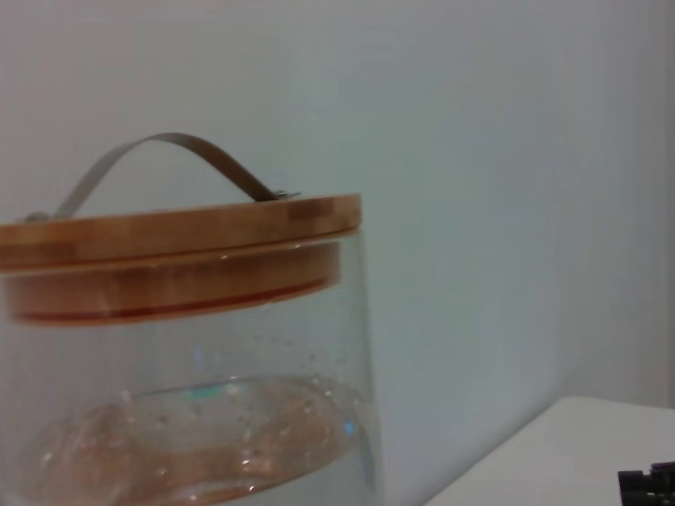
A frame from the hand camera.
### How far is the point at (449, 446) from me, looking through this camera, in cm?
about 67.2 cm

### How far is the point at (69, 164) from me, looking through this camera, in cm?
about 33.1 cm

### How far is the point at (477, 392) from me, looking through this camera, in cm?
about 70.4 cm

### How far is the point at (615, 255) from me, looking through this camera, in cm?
about 91.7 cm

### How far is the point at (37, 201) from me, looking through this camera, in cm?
about 31.9 cm

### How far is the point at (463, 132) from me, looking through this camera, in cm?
about 64.2 cm

